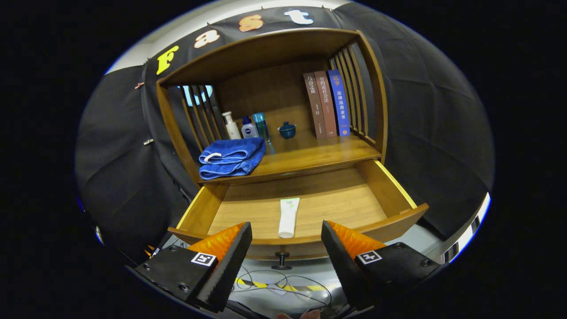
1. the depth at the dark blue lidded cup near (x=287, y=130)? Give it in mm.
516mm
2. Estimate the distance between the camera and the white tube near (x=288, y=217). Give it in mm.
328mm
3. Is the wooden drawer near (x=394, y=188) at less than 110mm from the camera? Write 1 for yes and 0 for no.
0
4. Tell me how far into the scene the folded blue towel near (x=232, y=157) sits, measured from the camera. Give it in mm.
375mm
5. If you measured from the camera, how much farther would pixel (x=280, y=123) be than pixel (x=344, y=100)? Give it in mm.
228mm
